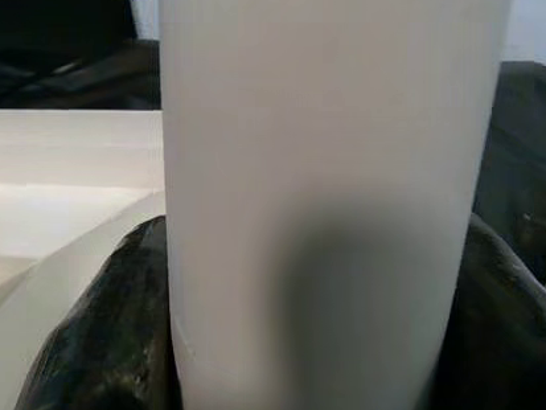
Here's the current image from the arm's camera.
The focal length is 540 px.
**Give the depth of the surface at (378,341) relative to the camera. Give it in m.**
about 0.059 meters

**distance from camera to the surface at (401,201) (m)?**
about 0.055 meters

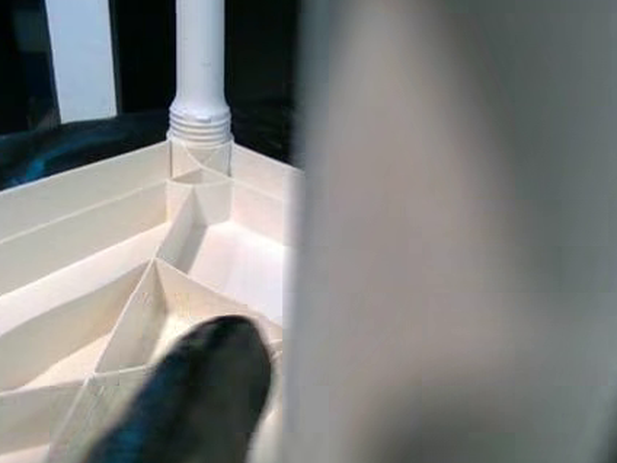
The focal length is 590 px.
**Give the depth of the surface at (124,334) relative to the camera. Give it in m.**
about 0.308 meters

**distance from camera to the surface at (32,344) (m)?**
about 0.309 meters

